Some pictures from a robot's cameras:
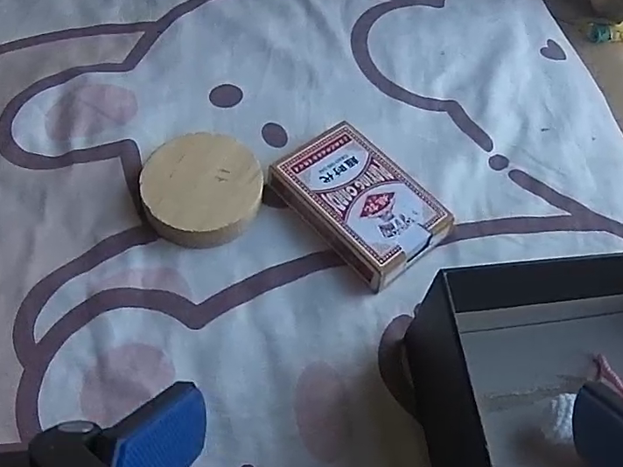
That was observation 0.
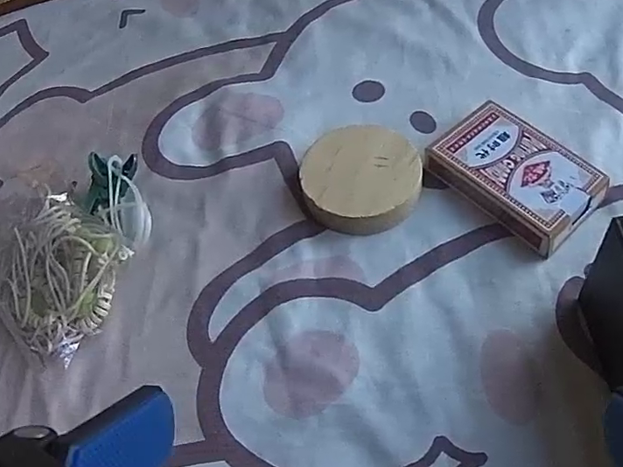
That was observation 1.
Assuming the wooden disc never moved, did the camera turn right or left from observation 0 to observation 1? Left.
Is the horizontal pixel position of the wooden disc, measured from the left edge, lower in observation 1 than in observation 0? No.
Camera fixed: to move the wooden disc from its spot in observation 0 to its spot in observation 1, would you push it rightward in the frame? Yes.
